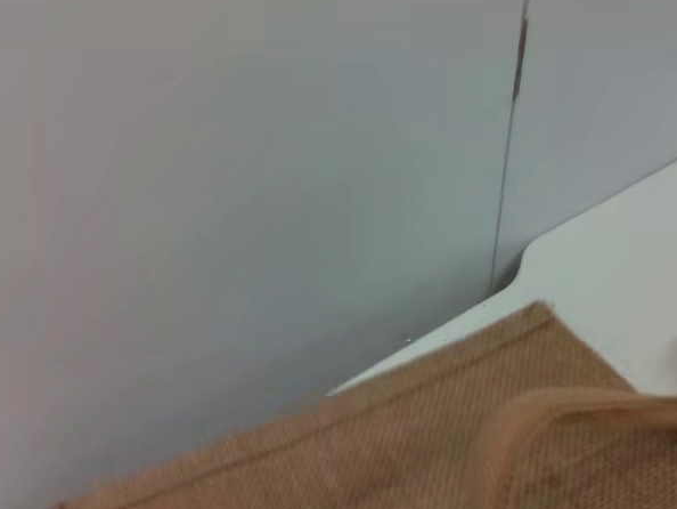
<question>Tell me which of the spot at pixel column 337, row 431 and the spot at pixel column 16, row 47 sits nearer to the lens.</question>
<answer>spot at pixel column 16, row 47</answer>
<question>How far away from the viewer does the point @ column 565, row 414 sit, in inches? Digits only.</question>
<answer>12.6</answer>
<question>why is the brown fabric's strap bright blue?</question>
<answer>it's not blue, it's brown</answer>
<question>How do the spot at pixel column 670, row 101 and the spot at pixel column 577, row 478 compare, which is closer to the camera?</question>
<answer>spot at pixel column 577, row 478</answer>
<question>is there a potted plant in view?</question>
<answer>no, there's no plant in the photo.</answer>
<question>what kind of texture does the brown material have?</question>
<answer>a coarse woven texture</answer>
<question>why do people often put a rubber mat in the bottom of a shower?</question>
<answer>it helps keep them from slipping on the wet floor.</answer>
